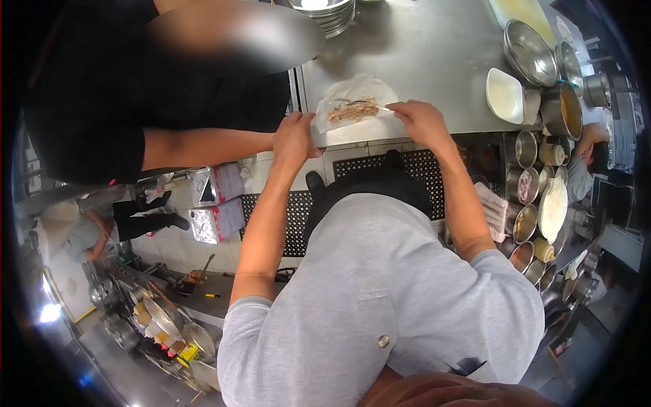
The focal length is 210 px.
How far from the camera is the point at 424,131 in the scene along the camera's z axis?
0.338m

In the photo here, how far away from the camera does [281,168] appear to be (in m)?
0.379

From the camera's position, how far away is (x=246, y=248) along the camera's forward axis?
347mm

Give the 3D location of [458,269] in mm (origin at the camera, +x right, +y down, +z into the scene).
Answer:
(147, 101, 196)

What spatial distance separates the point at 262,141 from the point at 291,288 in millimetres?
370

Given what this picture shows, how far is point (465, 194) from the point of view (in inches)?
13.02

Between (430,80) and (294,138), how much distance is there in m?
0.384

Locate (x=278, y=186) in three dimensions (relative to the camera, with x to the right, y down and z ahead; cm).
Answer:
(-10.0, 0.5, 37.7)

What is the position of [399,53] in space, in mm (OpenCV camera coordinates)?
(177, -348, 458)

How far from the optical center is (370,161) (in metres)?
1.332

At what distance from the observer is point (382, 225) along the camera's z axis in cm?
32.7

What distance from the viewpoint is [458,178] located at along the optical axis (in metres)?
0.331

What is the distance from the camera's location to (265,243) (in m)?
0.353

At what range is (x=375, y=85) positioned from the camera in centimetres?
48.0

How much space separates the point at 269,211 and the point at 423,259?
0.270 meters
